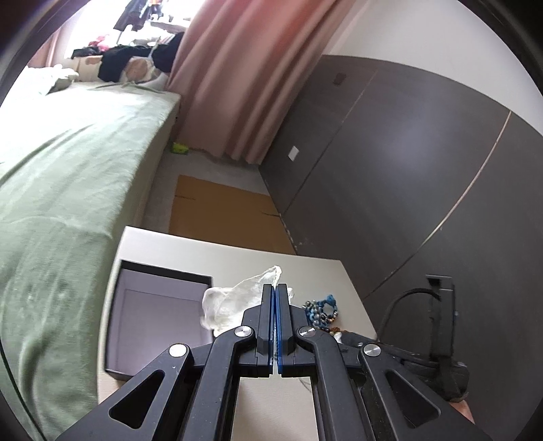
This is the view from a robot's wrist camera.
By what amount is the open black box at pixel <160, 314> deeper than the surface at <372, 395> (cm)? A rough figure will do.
15 centimetres

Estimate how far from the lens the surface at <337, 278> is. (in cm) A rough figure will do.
40 centimetres

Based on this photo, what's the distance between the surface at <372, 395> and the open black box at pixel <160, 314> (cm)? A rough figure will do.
22 centimetres

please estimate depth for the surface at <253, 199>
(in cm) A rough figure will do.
134 centimetres

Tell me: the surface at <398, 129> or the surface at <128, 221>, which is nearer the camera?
The surface at <128, 221>

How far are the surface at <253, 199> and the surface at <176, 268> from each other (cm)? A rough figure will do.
112 centimetres

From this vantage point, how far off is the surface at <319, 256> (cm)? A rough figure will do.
98 centimetres

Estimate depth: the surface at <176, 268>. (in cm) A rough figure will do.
26 centimetres

